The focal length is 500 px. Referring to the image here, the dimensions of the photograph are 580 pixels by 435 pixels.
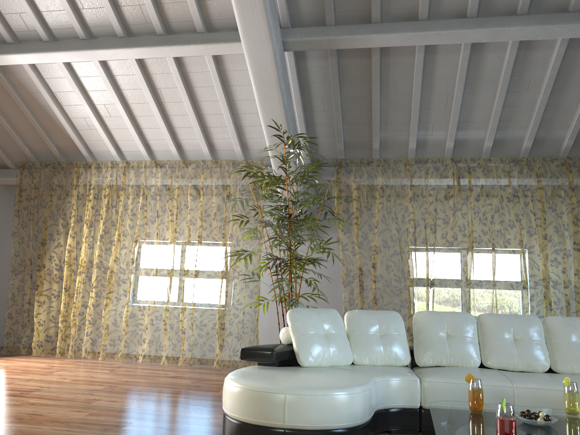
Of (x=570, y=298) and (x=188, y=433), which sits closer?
(x=188, y=433)

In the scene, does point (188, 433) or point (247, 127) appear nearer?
point (188, 433)

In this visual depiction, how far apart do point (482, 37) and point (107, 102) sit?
4198mm

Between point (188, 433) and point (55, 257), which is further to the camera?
point (55, 257)

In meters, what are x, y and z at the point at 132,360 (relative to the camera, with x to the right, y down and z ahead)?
(-4.33, 3.94, 13.84)

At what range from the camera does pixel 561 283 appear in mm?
10343

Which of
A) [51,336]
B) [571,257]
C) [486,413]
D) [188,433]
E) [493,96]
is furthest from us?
[51,336]

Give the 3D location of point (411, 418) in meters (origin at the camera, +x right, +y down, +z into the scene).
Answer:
(0.79, 1.32, 3.29)

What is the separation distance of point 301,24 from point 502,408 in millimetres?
3998

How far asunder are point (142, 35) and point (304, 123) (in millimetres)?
1971

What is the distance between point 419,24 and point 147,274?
1198cm

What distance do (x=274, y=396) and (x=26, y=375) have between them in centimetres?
345

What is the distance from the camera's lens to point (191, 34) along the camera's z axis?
499 centimetres

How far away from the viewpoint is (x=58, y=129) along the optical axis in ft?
21.3

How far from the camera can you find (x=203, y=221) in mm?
14413

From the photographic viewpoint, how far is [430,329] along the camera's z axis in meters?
3.82

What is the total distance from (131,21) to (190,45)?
715 mm

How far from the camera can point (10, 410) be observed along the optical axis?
11.5 feet

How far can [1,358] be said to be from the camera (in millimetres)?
6095

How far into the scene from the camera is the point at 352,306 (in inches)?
468

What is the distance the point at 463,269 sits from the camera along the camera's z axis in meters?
11.2

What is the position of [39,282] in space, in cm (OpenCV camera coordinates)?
(-1174, 307, 2358)

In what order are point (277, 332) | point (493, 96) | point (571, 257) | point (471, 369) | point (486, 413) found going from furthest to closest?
1. point (571, 257)
2. point (277, 332)
3. point (493, 96)
4. point (471, 369)
5. point (486, 413)
